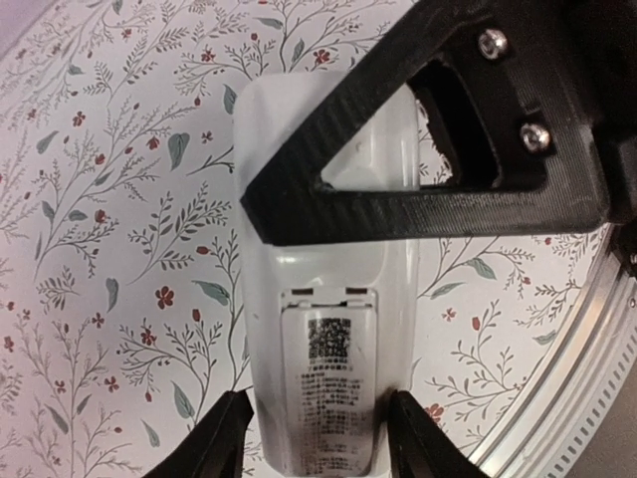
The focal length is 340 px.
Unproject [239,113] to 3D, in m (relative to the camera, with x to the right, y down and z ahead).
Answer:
(-0.020, -0.031, 0.082)

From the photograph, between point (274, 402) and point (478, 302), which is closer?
point (274, 402)

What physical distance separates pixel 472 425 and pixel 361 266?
0.793 ft

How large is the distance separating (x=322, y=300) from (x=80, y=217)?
0.270 metres

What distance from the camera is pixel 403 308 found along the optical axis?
84 millimetres

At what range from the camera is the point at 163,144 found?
261 mm

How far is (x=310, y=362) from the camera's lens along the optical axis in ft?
0.276

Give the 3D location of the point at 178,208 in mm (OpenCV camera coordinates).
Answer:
(-108, -20, 253)

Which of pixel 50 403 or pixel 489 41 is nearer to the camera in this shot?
pixel 489 41

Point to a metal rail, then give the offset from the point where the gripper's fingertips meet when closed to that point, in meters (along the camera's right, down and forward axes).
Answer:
(566,378), offset (0.231, 0.081, 0.142)

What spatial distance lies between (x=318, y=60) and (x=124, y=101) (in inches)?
7.27

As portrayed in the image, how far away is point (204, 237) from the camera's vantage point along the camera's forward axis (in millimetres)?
249

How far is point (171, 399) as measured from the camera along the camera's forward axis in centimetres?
22.9

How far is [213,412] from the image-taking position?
77 mm

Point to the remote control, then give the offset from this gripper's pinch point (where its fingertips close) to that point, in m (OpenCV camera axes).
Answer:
(328, 299), offset (0.003, -0.037, -0.011)

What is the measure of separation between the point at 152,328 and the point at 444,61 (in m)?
0.257

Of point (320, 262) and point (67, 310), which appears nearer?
point (320, 262)

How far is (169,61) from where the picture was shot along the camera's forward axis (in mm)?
275

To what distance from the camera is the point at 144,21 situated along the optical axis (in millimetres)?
284
